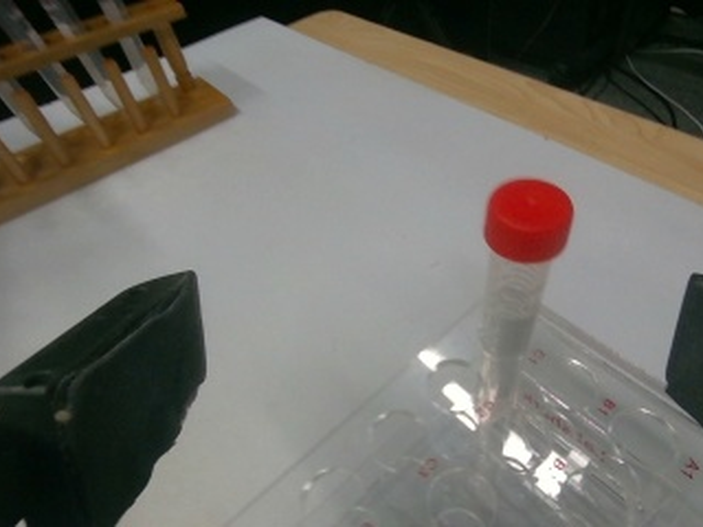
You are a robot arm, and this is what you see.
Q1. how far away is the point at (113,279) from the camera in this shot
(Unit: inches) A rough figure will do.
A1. 12in

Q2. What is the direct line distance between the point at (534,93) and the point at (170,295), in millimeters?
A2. 416mm

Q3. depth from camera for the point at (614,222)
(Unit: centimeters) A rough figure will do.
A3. 27cm

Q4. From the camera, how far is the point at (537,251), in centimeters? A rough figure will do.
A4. 11cm

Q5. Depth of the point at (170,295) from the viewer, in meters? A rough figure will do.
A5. 0.08m

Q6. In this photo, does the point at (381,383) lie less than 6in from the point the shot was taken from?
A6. no

